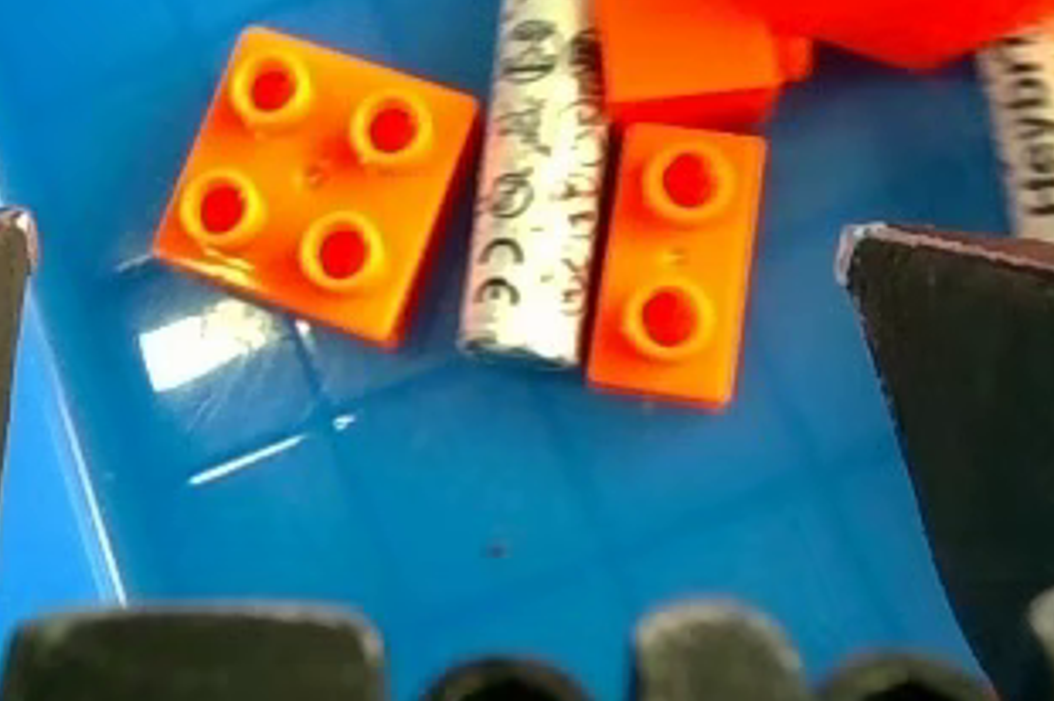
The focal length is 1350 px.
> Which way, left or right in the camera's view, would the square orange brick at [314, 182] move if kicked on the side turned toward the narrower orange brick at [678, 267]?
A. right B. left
B
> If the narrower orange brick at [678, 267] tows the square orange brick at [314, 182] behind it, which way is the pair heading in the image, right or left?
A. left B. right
B
